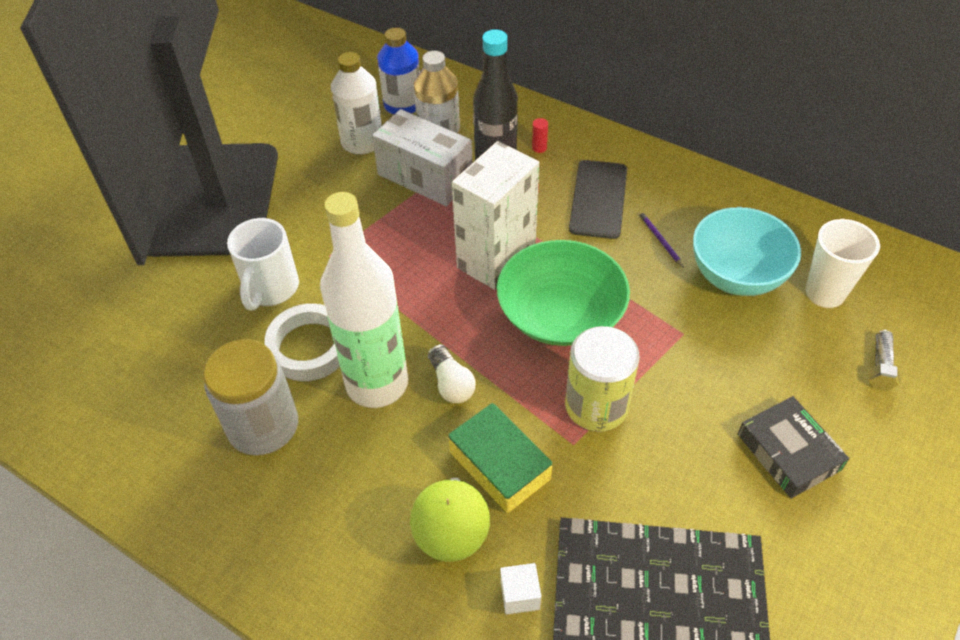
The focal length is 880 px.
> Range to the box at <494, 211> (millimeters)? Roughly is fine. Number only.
1041
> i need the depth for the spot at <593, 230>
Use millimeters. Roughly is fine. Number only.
1206
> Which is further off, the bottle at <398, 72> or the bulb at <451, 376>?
bottle
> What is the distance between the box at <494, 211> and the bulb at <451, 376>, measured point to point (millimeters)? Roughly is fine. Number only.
200
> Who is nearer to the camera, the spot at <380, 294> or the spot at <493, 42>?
spot at <380, 294>
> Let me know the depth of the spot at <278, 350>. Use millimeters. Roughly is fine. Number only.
1073
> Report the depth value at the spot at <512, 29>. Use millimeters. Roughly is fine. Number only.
1539
